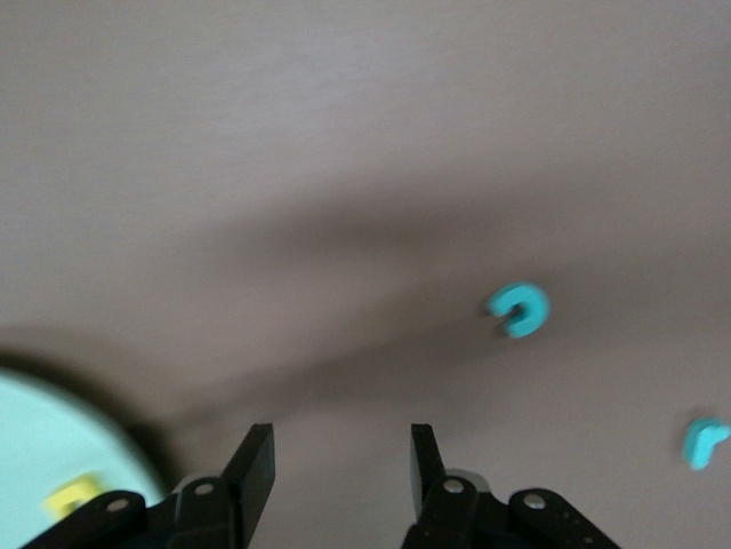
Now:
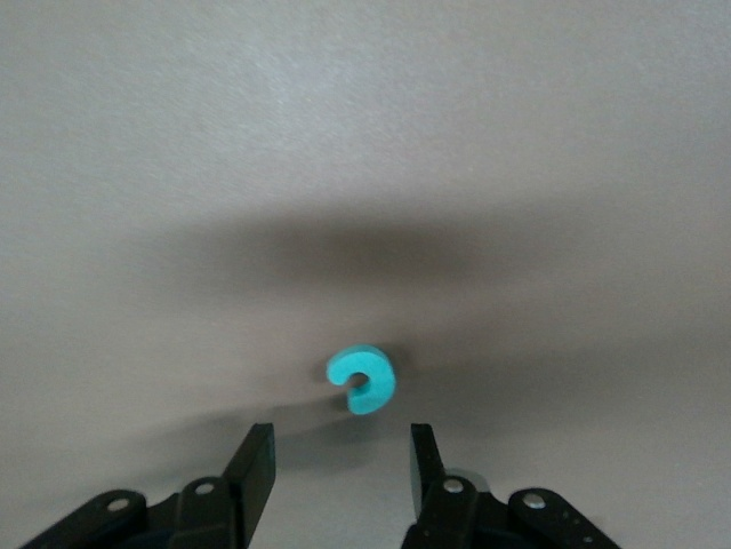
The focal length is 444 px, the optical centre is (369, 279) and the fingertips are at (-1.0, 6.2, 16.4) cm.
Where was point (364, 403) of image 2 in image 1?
[523, 327]
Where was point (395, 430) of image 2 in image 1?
[547, 348]
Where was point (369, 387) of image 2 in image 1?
[527, 314]
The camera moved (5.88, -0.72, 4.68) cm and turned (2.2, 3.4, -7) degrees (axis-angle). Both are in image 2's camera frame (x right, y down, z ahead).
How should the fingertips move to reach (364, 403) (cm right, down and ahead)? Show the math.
In image 1: (523, 327)
Lens distortion: small
Without the rotation = (523, 327) rotated by (-2.2, -3.4, 7) degrees = (487, 360)
Parallax in x = 487 - 364 = 123 px
Pixels from centre = 487 - 369 = 118 px
Depth = (focal length * move right - pixels from centre * move ahead) / parallax = (444 * 5.88 - 118 * 4.68) / 123 = (2610.72 - 552.24) / 123 = 2058.48 / 123 = 16.7 cm
Right of the camera = (x - centre x) * depth / focal length = (364 - 369) * 16.7 / 444 = -0.2 cm
Down from the camera = (y - centre y) * depth / focal length = (403 - 279) * 16.7 / 444 = 4.7 cm
Offset = (right, down, depth) - fingertips = (-0.2, 4.7, 16.7) - (-1.0, 6.2, 16.4) = (0.8, -1.5, 0.3) cm
Between the fingers? maybe
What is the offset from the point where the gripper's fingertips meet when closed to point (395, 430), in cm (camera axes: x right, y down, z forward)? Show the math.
In image 1: (547, 348)
Lens distortion: small
Without the rotation = (547, 348) rotated by (-2.2, -3.4, 7) degrees = (508, 383)
Parallax in x = 508 - 395 = 113 px
Pixels from centre = 508 - 369 = 139 px
Depth = (focal length * move right - pixels from centre * move ahead) / parallax = (444 * 5.88 - 139 * 4.68) / 113 = (2610.72 - 650.52) / 113 = 1960.2 / 113 = 17.3 cm
Right of the camera = (x - centre x) * depth / focal length = (395 - 369) * 17.3 / 444 = 1.0 cm
Down from the camera = (y - centre y) * depth / focal length = (430 - 279) * 17.3 / 444 = 5.9 cm
Offset = (right, down, depth) - fingertips = (1.0, 5.9, 17.3) - (-1.0, 6.2, 16.4) = (2.0, -0.3, 0.9) cm
Between the fingers? maybe
